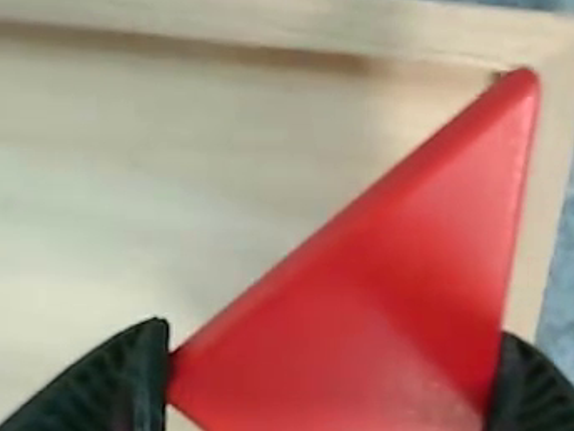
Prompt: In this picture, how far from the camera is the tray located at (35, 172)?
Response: 13.6 cm

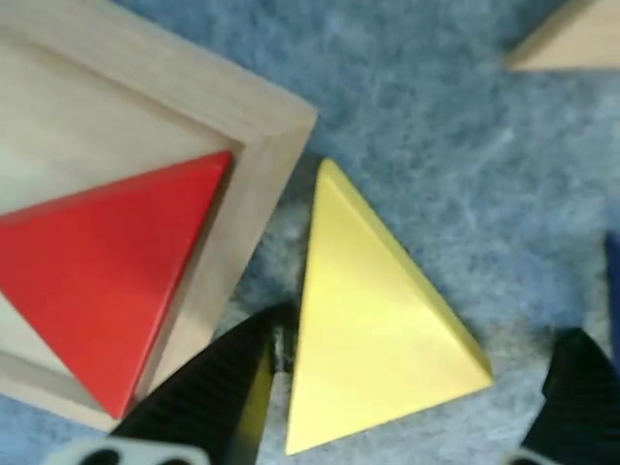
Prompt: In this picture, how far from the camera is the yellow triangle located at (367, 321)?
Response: 10.1 cm

